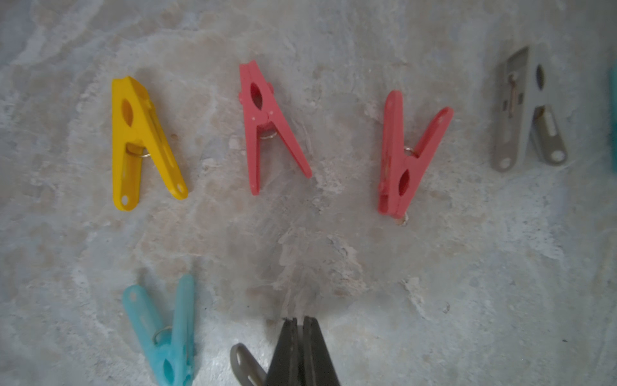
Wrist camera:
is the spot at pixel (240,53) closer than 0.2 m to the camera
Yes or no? yes
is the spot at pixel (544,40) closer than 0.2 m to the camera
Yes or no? yes
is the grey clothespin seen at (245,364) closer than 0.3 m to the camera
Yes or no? yes
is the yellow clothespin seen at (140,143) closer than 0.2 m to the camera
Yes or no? yes
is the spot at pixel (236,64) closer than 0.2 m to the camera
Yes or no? yes
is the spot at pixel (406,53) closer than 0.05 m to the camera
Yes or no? no
